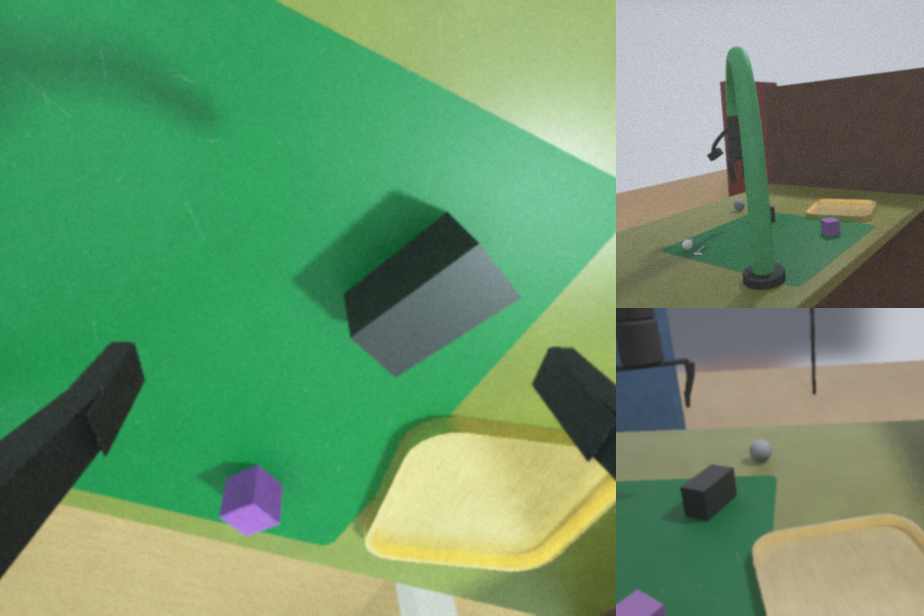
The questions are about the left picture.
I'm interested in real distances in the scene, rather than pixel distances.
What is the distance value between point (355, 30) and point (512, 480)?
38.8 cm

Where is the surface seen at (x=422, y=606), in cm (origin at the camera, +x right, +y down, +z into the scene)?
(52.0, 134.5, 169.6)

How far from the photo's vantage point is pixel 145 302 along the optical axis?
0.847ft

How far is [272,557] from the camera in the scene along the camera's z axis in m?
1.852

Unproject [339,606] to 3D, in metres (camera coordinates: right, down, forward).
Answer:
(0.181, 1.707, 2.145)

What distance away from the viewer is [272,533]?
421 mm

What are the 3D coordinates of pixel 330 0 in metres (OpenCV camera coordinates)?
(0.010, -0.142, 0.172)

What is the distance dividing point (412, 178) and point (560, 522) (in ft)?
1.337

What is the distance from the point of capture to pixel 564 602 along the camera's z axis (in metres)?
0.510

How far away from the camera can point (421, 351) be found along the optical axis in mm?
217

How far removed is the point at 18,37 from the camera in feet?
0.585

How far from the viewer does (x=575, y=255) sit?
23.9 centimetres

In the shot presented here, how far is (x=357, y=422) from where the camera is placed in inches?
12.68

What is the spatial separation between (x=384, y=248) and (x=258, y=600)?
8.411 feet

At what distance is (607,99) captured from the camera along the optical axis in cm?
19.3

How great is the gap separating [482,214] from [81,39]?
23.1cm

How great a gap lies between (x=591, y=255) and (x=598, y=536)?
14.48 inches
